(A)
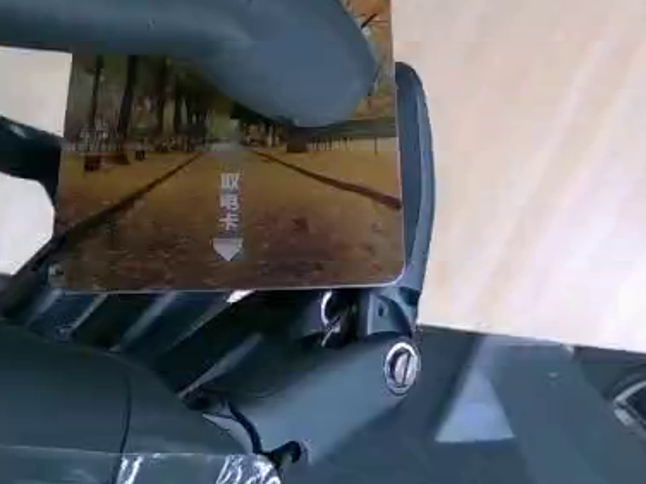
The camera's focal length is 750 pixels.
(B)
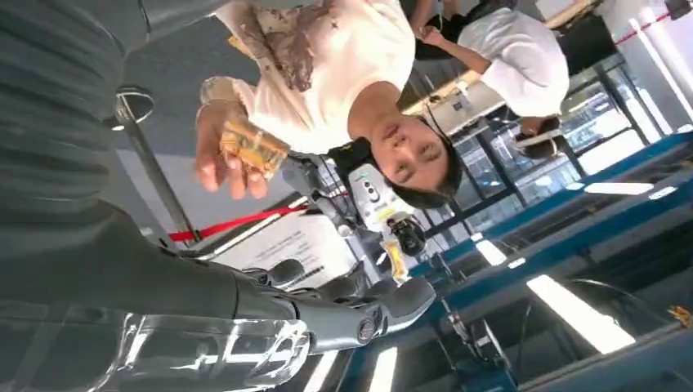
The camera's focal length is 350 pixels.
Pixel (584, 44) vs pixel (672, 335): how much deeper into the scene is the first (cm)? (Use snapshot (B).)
By about 73.3 centimeters.
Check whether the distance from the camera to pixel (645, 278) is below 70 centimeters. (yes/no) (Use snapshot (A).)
yes
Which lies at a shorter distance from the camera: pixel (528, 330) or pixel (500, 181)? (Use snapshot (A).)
Pixel (500, 181).
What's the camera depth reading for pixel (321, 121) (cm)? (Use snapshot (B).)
Maybe 85.1 centimeters.
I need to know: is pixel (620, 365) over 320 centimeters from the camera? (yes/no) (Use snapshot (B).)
no
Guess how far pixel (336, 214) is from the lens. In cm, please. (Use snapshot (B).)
207.4 centimeters from the camera.
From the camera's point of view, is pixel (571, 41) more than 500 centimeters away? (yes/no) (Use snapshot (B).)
no
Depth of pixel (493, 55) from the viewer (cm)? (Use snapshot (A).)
30.4 centimeters.
